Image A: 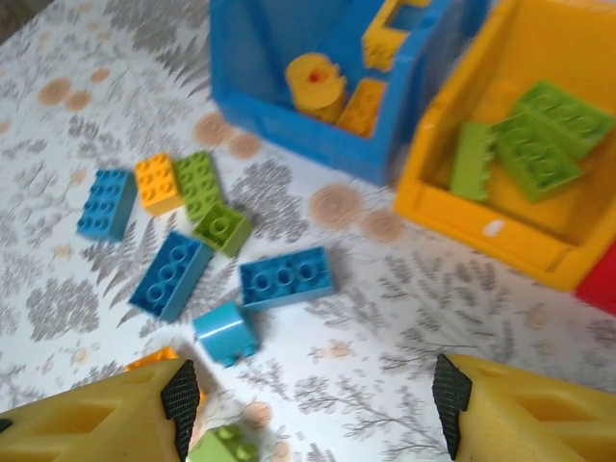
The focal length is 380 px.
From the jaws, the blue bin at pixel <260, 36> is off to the left as seen in the photo.
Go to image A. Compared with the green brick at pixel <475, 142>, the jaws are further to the left in the image.
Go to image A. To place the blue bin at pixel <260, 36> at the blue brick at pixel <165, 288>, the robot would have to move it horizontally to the left in the image.
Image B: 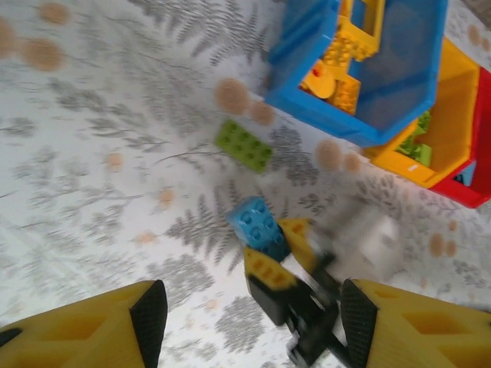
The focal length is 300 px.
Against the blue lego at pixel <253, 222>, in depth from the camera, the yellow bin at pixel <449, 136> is farther.
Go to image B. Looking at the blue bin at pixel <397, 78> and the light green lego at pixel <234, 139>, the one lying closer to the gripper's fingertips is the light green lego.
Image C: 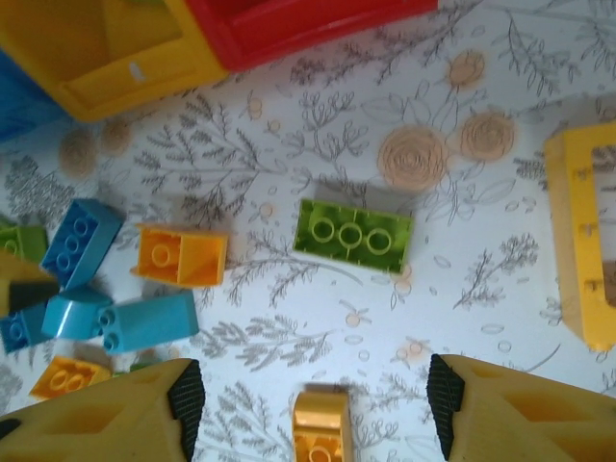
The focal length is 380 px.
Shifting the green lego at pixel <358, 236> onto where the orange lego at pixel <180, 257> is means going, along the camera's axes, 10.3 centimeters left, 1.3 centimeters down and 1.2 centimeters forward.
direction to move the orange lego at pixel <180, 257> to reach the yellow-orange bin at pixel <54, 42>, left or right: left
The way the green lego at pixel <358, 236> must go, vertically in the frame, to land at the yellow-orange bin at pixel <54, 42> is up.
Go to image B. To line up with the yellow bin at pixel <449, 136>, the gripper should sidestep right.
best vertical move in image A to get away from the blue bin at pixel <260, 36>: down
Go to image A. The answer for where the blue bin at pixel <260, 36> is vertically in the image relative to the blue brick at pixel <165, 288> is up.
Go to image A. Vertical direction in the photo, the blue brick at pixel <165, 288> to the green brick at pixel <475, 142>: up.
